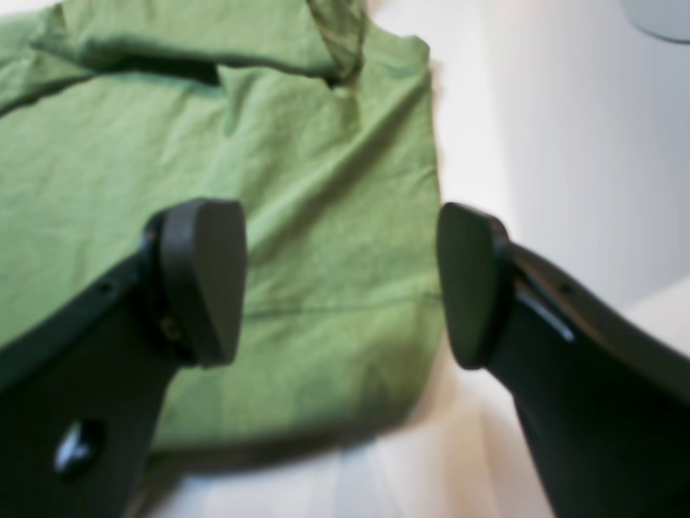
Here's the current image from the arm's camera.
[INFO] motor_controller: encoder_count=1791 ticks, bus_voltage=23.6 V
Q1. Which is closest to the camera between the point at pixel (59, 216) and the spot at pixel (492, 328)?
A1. spot at pixel (492, 328)

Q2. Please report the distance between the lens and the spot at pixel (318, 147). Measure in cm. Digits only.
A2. 22.6

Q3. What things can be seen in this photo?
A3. A piece of green fabric, two black gripper fingers, a pale surface and part of a rounded grey object in the top right corner.

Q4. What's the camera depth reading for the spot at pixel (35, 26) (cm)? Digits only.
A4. 28.1

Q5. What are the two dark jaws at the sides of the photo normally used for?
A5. Gripping and picking up objects

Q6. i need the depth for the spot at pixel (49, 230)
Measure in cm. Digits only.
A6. 22.9

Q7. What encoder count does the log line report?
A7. 1791 ticks

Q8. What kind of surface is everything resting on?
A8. It is resting on a pale, smooth-looking surface.

